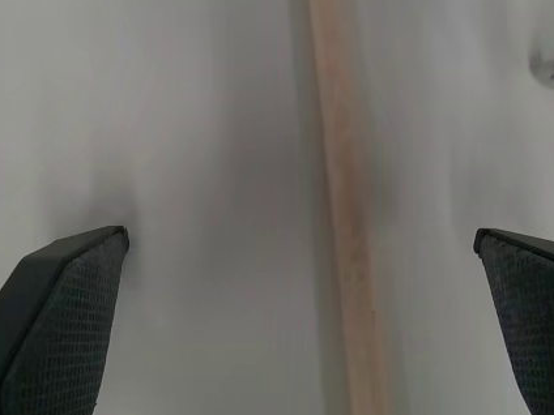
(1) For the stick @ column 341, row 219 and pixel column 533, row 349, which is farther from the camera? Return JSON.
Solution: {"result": "stick @ column 341, row 219"}
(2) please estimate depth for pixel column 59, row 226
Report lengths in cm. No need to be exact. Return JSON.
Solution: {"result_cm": 10}
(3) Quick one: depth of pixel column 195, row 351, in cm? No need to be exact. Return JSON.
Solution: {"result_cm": 10}
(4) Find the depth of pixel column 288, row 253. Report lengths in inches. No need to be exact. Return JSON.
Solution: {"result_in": 4}
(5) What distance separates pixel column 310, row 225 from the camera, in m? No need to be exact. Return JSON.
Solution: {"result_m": 0.11}
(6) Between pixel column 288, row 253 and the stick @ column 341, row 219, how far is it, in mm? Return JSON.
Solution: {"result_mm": 14}
